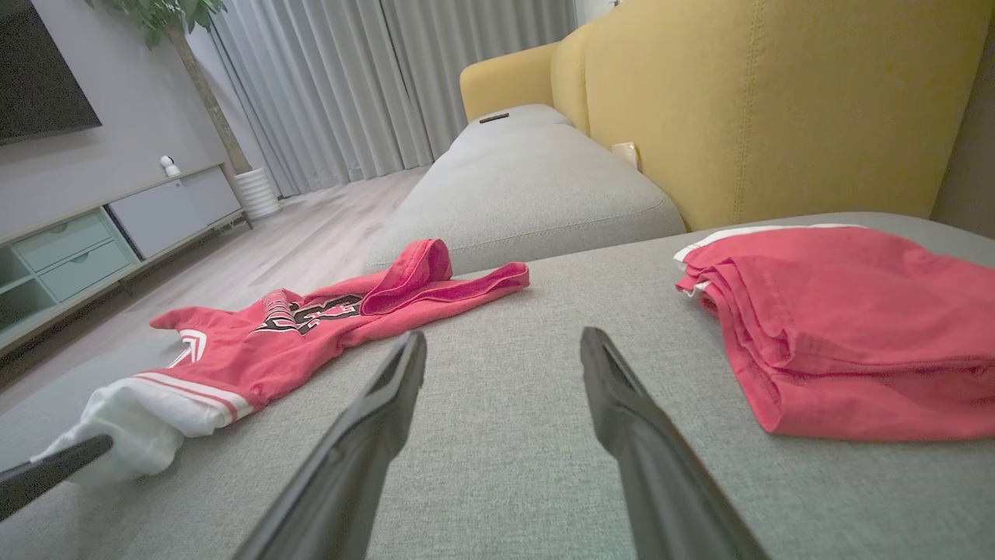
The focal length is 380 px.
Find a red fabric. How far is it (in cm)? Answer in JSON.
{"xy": [270, 343], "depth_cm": 32.0}
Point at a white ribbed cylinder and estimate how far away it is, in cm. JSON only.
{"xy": [253, 181], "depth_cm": 298.4}
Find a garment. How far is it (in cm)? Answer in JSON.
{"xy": [855, 313], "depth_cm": 19.0}
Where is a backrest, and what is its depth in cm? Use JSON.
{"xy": [786, 102], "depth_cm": 44.4}
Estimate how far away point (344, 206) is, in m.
2.785
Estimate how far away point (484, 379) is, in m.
0.251
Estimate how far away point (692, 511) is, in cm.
6.0
